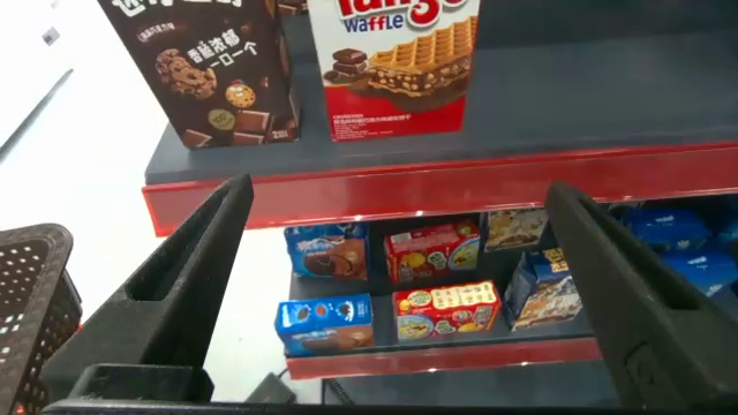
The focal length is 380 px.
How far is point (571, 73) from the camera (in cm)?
30.7
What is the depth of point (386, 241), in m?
0.59
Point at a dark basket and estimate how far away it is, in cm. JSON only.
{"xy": [39, 297], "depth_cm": 29.1}
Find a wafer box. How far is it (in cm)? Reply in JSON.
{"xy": [393, 44], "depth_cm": 22.3}
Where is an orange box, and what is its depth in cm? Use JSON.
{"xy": [454, 309], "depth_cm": 52.5}
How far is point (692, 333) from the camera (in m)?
0.07
